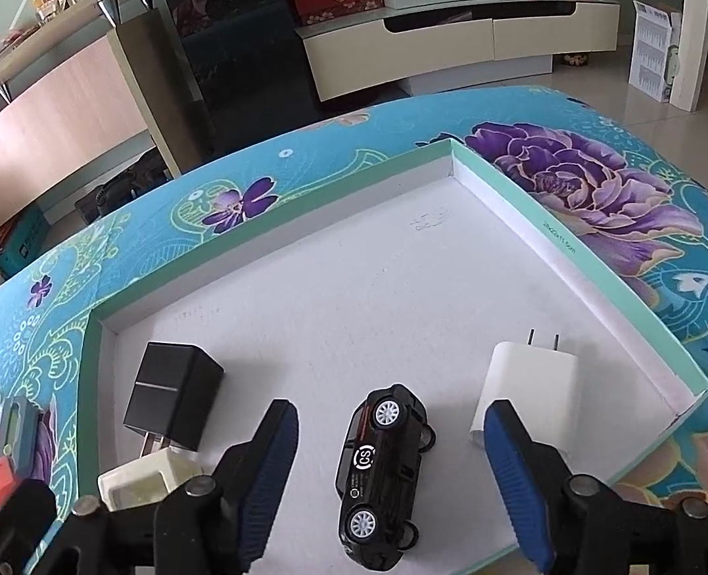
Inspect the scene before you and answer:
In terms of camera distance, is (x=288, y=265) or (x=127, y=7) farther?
(x=127, y=7)

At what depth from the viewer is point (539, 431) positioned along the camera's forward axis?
0.434 feet

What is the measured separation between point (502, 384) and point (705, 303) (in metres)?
0.14

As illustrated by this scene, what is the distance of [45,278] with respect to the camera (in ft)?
1.13

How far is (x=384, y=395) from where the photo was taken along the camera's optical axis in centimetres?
15.3

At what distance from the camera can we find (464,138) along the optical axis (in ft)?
1.02

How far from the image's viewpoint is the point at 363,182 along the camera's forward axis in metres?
0.27

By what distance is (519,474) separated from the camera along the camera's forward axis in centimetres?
7.6

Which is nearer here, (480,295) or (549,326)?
(549,326)

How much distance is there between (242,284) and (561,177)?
23.9 centimetres

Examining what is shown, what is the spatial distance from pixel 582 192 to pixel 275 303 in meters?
0.22

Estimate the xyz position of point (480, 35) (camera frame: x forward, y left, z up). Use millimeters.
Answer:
(1146, -416, 881)

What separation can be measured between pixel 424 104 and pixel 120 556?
40.5 centimetres

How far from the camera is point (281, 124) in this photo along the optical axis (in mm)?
1201

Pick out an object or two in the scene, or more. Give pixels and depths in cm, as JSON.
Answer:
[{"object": "black charger", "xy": [173, 390], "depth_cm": 18.5}, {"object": "black toy car", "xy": [384, 475], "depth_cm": 13.5}, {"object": "cream clip", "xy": [147, 478], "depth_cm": 15.5}, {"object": "shallow white tray", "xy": [561, 248], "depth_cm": 20.0}, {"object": "white charger", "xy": [515, 380], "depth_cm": 14.8}]

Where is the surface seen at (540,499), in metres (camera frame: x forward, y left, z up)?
(0.063, -0.035, -0.041)

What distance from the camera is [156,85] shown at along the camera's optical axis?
0.90m

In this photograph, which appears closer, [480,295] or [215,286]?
[480,295]
